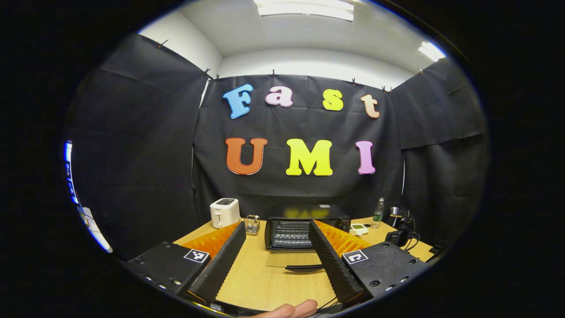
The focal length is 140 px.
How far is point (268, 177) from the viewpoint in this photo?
1025mm

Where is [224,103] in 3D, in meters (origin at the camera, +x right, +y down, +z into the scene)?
(-0.509, -0.605, 1.113)

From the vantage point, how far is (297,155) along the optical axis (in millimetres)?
1046

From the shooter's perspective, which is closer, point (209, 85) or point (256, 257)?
point (256, 257)

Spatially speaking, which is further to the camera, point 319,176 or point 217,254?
point 319,176

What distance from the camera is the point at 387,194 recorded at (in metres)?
0.962

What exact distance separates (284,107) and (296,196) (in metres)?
0.810

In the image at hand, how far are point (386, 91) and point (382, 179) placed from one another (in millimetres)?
1076

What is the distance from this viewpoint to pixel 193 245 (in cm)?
7.8

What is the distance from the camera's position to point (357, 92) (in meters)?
1.069

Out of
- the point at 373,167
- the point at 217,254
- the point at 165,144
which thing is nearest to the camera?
the point at 217,254

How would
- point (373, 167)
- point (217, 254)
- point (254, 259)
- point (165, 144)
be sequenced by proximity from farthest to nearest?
point (373, 167), point (165, 144), point (254, 259), point (217, 254)

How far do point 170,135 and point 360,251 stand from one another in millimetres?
1127

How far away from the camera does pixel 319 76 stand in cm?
118.5

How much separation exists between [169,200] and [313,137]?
121.8cm

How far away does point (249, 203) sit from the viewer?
0.999 meters

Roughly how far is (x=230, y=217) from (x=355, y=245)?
74.1cm

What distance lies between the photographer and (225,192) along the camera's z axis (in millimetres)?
1010

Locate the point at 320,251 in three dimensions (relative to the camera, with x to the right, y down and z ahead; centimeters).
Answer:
(3.6, 9.3, 9.9)

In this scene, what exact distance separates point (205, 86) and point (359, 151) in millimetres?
1578

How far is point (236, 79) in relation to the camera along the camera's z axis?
1.124m

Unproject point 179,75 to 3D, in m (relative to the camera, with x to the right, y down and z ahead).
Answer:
(-0.838, -0.817, 0.711)

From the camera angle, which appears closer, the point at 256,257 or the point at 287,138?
the point at 256,257
